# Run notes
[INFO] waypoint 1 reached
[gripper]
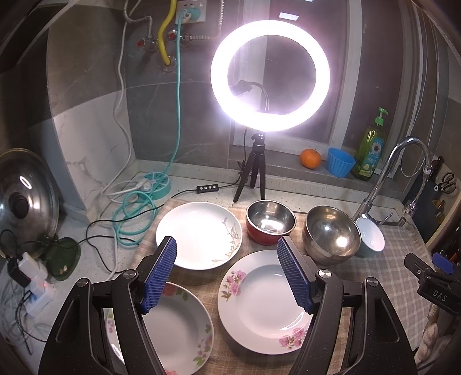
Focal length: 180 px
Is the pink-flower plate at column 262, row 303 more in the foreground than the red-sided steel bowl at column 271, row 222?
yes

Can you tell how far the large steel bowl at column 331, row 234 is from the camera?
approx. 35.9 centimetres

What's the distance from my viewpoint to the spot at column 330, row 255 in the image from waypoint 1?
approx. 27.4 centimetres

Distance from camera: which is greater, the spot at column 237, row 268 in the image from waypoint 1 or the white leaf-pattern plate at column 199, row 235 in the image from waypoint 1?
the white leaf-pattern plate at column 199, row 235 in the image from waypoint 1

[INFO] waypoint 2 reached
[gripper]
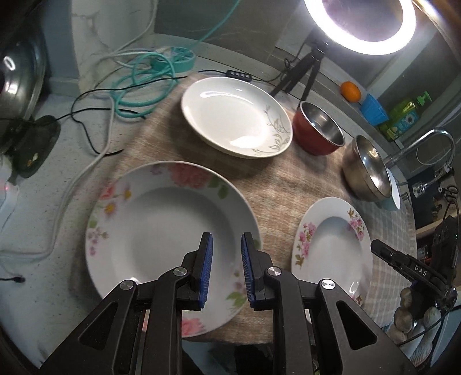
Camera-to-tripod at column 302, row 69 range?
approx. 30.4 centimetres

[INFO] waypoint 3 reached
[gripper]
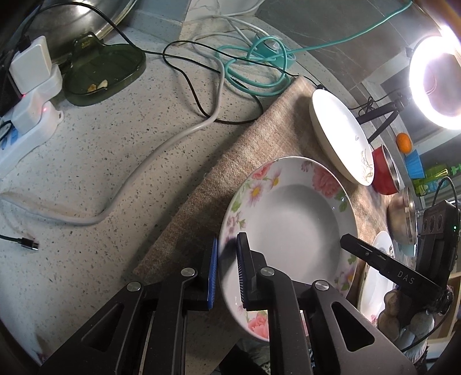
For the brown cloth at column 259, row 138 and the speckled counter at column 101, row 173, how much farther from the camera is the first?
approx. 4.2 centimetres

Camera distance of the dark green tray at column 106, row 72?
approx. 15.8 centimetres

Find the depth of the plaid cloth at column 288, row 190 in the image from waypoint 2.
approx. 25.6 centimetres

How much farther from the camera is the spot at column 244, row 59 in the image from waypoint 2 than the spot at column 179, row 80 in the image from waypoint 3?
18.0 centimetres

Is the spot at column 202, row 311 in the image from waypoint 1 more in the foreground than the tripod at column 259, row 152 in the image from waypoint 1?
yes

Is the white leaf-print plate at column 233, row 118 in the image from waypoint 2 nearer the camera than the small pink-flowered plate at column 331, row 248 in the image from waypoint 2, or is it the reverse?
the small pink-flowered plate

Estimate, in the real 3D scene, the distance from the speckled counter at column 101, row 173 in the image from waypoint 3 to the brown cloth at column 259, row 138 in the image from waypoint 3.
approx. 17.2 centimetres

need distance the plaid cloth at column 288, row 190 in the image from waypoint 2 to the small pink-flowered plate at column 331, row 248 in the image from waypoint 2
approx. 11.6 centimetres

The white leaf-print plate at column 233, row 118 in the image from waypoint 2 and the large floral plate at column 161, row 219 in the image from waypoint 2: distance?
approx. 19.4 centimetres

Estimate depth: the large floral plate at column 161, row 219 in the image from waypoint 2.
approx. 18.6 centimetres

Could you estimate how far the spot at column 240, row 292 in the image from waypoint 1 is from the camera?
approx. 27.2 centimetres

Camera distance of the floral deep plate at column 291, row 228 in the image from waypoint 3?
approx. 16.8 centimetres

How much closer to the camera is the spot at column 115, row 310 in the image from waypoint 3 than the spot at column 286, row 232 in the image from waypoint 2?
17.6 centimetres

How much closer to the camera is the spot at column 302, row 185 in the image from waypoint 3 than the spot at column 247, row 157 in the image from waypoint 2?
5.6 centimetres

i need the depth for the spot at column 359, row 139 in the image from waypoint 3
approx. 27.6 centimetres

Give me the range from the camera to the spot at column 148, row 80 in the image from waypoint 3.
approx. 19.1 centimetres

